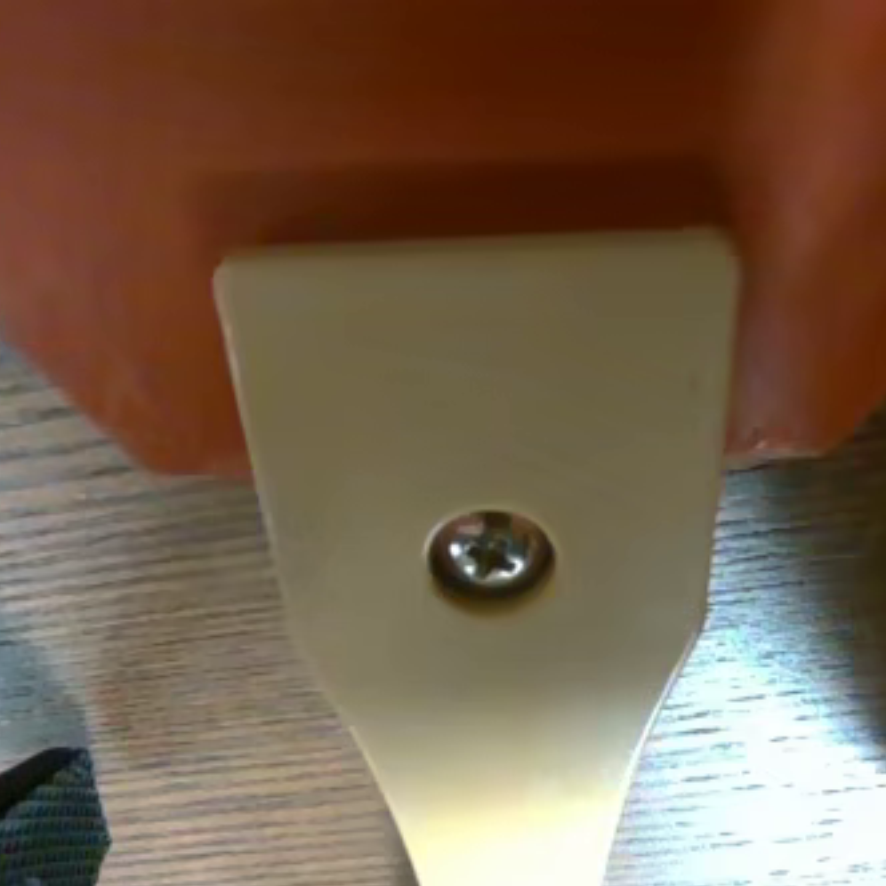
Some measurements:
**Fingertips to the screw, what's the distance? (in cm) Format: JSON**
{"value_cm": 4.0}

